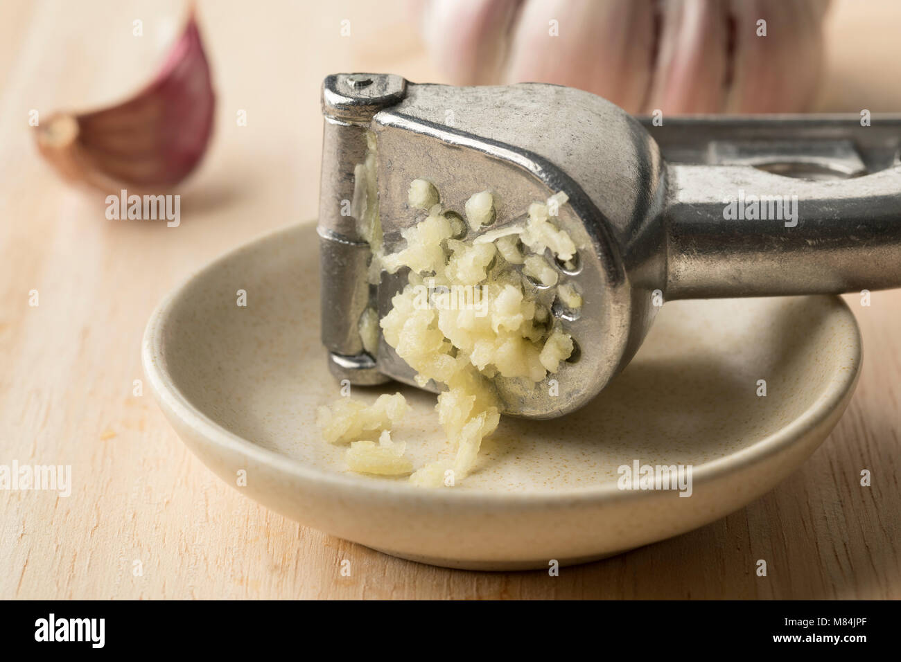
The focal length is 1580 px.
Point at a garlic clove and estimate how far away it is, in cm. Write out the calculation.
Position in the image: (141, 128)
Endpoints: (63, 174), (211, 84)
Size in pixels = √((211 − 63)² + (174 − 84)²) = 173 px
Real size ≈ 3.1 cm
Distance from the camera = focal length × real size / size in pixels = 1580 × 3.1 / 173 = 28.3 cm
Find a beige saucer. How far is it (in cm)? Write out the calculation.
Position in the image: (527, 461)
Endpoints: (159, 401), (825, 434)
Size in pixels = √((825 − 159)² + (434 − 401)²) = 667 px
Real size ≈ 8.8 cm
Distance from the camera = focal length × real size / size in pixels = 1580 × 8.8 / 667 = 20.8 cm
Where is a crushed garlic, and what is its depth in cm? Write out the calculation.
Position in the image: (455, 329)
Endpoints: (401, 475), (493, 197)
Size in pixels = √((493 − 401)² + (475 − 197)²) = 293 px
Real size ≈ 3.7 cm
Distance from the camera = focal length × real size / size in pixels = 1580 × 3.7 / 293 = 20.0 cm
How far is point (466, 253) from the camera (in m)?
0.199
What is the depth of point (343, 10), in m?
0.376
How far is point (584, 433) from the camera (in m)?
0.210
